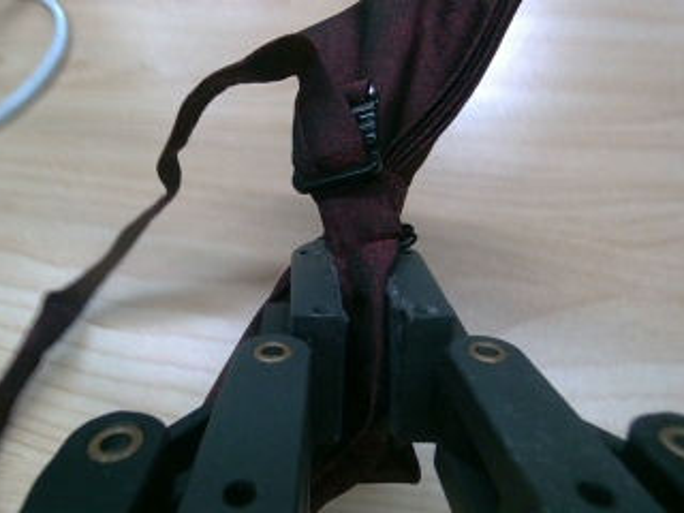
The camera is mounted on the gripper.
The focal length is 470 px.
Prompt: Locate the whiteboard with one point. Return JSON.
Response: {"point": null}

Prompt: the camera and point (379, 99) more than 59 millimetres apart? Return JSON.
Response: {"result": true}

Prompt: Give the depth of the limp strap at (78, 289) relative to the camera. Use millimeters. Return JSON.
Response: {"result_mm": 170}

